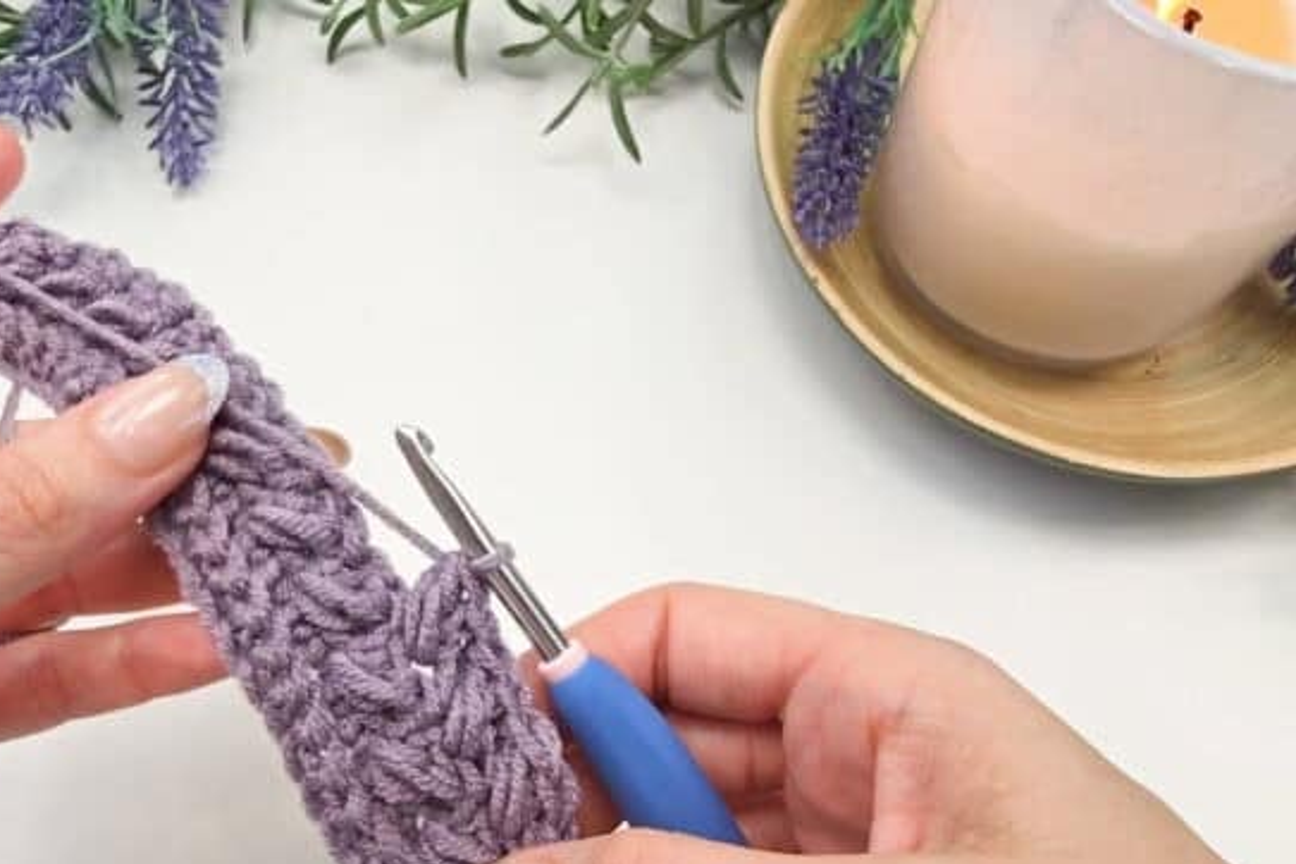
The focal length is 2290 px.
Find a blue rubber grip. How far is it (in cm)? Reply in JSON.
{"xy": [640, 755], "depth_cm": 44.5}
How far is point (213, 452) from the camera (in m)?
0.438
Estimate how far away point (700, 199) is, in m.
0.600
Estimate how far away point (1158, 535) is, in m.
0.557
